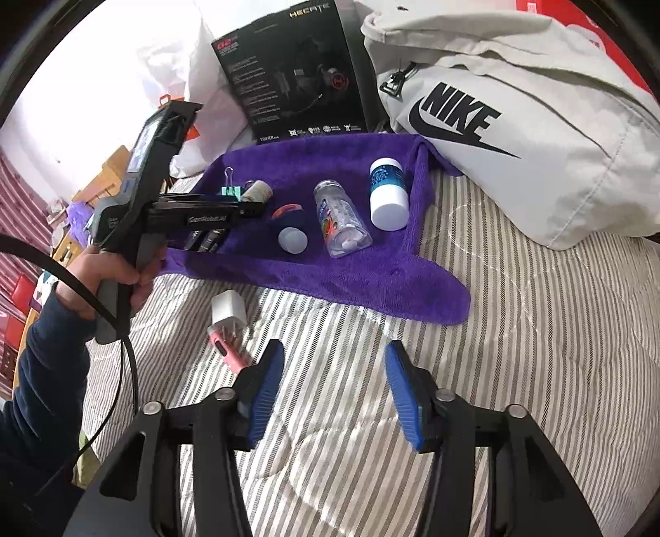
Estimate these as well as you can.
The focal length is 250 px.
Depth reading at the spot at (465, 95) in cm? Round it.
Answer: 16
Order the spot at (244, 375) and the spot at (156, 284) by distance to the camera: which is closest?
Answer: spot at (244, 375)
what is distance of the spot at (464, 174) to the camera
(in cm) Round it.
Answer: 25
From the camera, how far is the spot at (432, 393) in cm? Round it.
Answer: 8
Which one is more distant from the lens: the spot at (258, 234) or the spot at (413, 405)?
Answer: spot at (258, 234)
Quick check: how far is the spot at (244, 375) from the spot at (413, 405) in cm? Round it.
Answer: 6
